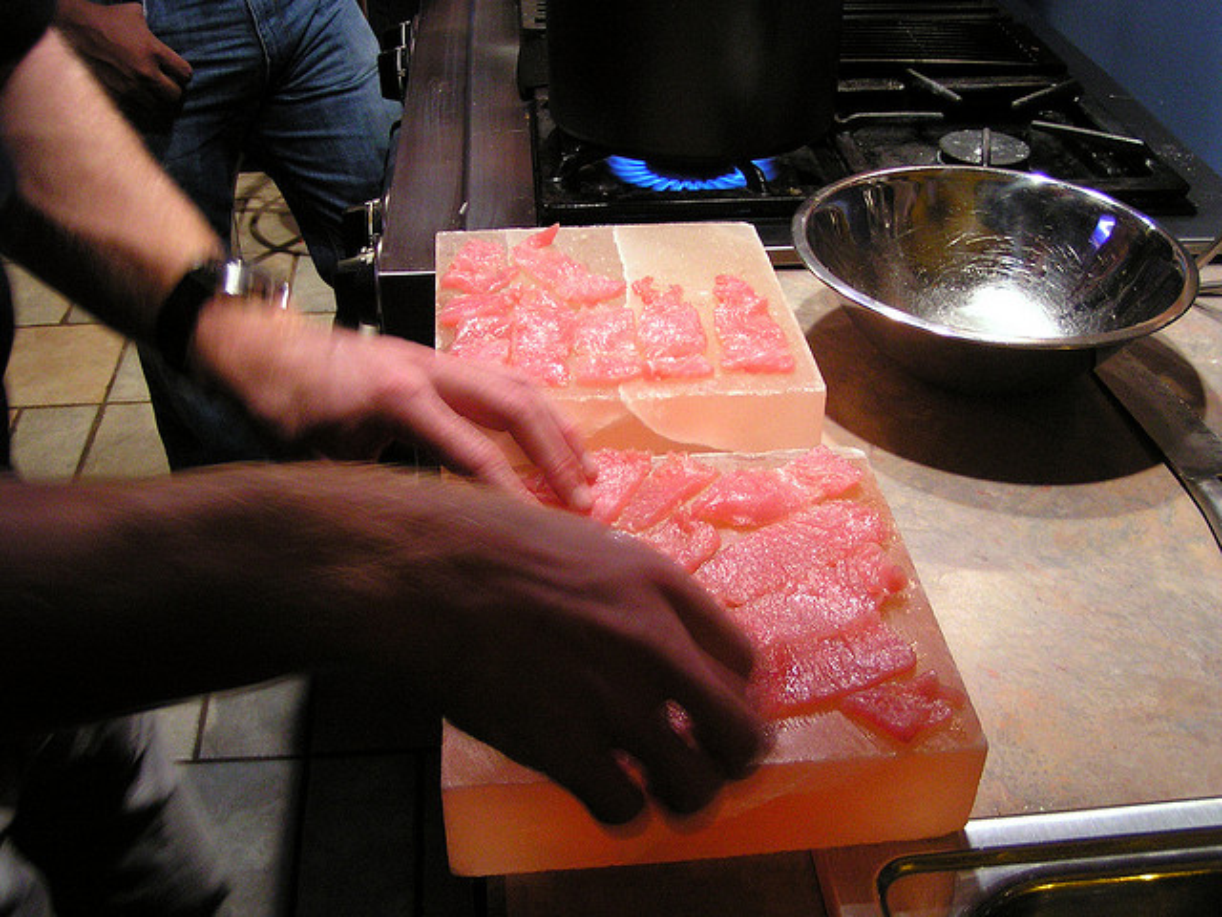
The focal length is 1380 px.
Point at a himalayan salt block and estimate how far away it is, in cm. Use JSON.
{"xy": [762, 807], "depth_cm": 49.4}
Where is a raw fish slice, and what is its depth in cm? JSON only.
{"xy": [791, 549], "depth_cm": 56.8}
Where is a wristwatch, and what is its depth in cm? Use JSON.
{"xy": [205, 291], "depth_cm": 64.7}
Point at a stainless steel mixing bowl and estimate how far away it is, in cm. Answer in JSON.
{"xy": [991, 274], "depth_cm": 76.5}
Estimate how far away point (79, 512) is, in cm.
40.0
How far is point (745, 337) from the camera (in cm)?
68.1
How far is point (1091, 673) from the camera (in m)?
0.574
